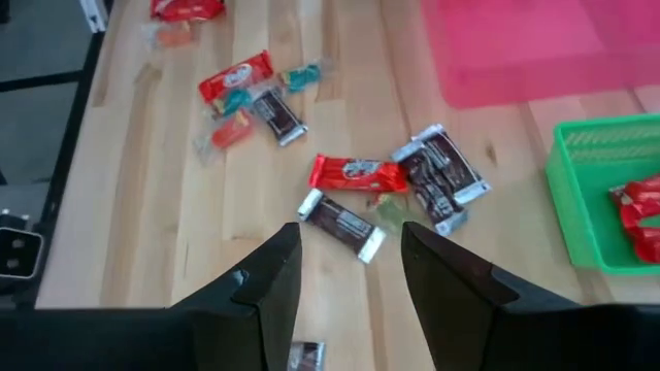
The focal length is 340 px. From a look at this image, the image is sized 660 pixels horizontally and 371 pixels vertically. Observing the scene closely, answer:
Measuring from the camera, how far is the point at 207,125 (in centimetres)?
37.0

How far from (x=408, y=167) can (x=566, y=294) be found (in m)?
0.16

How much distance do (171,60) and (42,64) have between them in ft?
6.39

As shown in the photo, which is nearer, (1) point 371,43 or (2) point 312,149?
(2) point 312,149

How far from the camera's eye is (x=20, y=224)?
322 mm

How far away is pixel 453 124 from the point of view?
327 millimetres

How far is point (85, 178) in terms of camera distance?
1.208ft

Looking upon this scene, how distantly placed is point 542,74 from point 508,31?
10.1cm

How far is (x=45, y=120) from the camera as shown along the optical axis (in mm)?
1602

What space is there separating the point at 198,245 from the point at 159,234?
0.04 metres

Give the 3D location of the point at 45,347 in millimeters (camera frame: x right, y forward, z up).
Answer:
(-30, 35, -17)

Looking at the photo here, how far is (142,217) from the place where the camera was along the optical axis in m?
0.34

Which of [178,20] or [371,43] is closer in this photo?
[371,43]

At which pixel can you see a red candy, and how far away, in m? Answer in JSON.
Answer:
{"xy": [360, 174], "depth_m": 0.302}

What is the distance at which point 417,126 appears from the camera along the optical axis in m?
0.33

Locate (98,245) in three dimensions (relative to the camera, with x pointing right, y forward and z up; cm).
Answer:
(-23.2, 33.5, -6.3)

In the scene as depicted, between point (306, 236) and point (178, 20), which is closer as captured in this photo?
point (306, 236)

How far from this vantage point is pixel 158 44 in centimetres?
43.1
